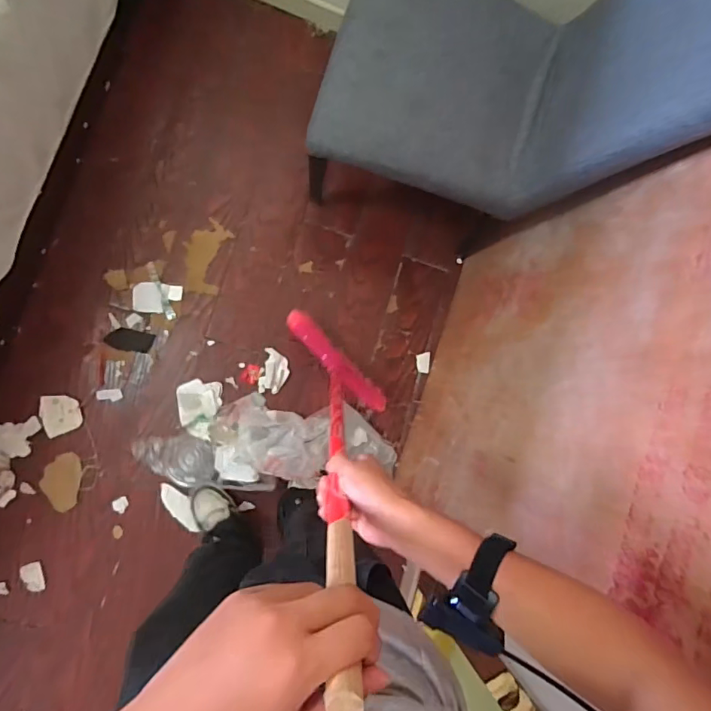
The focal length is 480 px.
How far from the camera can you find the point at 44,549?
3.935ft

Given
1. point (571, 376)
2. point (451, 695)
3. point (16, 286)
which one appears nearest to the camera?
point (451, 695)

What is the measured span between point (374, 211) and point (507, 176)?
491mm

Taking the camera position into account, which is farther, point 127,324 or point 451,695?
point 127,324

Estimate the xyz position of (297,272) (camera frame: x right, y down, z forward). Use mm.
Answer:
(-161, -233, 1349)

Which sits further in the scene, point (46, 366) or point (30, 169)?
point (46, 366)

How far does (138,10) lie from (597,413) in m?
1.536

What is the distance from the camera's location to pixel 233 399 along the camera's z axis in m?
1.284

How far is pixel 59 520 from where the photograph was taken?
3.938 ft

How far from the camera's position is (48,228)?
48.54 inches

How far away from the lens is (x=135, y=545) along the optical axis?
4.021 feet

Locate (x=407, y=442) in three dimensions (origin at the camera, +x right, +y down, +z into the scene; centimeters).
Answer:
(14.7, 24.8, 137.5)

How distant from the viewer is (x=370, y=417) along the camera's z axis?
132.5cm

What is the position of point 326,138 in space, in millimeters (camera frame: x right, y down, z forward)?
(-58, -432, 957)

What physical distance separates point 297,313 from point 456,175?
49.3 centimetres

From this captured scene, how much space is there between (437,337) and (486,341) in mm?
263

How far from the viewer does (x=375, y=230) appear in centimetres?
142.1

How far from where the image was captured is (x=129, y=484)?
1241 millimetres

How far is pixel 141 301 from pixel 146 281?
5.5 centimetres

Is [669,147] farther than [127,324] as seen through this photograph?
No

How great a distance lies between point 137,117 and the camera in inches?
50.40

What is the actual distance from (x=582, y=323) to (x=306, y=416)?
2.426 ft

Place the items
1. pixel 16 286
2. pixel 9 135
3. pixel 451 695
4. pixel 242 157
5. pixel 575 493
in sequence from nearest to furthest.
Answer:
pixel 451 695 → pixel 575 493 → pixel 9 135 → pixel 16 286 → pixel 242 157
